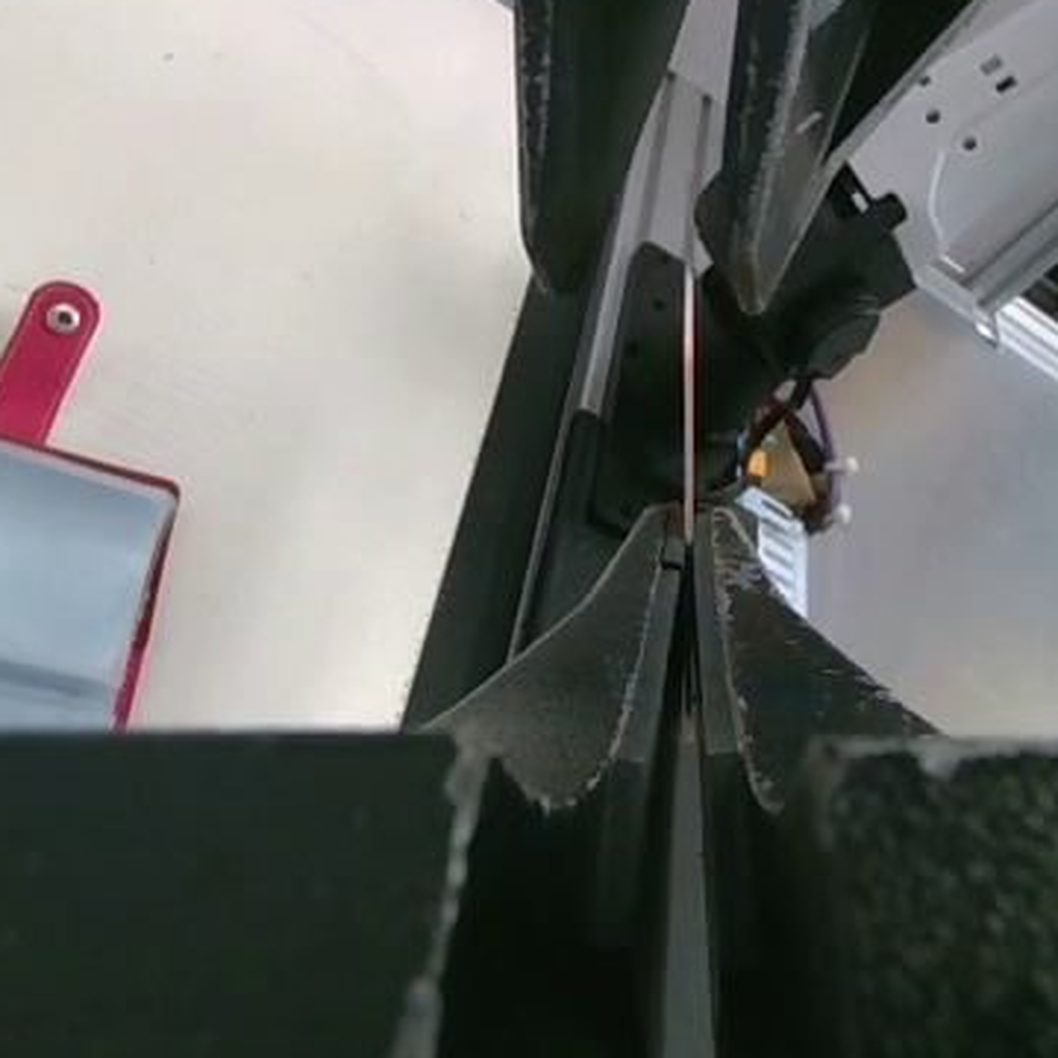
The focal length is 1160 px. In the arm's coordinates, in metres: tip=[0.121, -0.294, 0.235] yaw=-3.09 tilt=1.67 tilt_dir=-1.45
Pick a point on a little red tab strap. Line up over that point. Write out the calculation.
Little red tab strap: at (48, 345)
Spot straight below the gripper: (125, 1019)
Error right in the picture ≈ -0.090 m
Error up in the picture ≈ 0.174 m
Picture right, in the arm's axes = (cos(yaw), sin(yaw)) = (cos(-3.09), sin(-3.09)) = (-0.999, -0.052)
Picture up, in the arm's axes = (-sin(yaw), cos(yaw)) = (0.052, -0.999)
Move = error right × picture right + error up × picture up = -0.090 × (-0.999, -0.052) + 0.174 × (0.052, -0.999) = (0.099, -0.169) m
Target = tip + move = (0.121, -0.294) + (0.099, -0.169) = (0.220, -0.463) m
Length of the move = √(0.099² + (-0.169)²) = 0.196 m
Lined up to begin with (within 0.02 m)? 0.196 ≥ 0.02, so no
